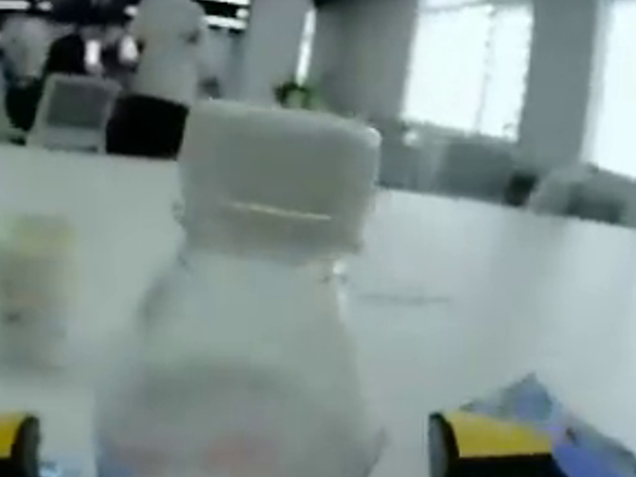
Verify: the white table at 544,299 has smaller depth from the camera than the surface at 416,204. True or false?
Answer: True
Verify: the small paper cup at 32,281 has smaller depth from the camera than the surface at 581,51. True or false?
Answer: True
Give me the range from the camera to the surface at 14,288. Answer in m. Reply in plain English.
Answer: Looking through the camera, the surface at 14,288 is about 0.218 meters away.
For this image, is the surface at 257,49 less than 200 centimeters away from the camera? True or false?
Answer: False
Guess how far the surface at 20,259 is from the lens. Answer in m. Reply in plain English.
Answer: From the lens, the surface at 20,259 is about 0.215 meters away.
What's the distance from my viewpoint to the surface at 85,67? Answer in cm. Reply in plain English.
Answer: The camera sees the surface at 85,67 at a depth of 220.1 centimeters.
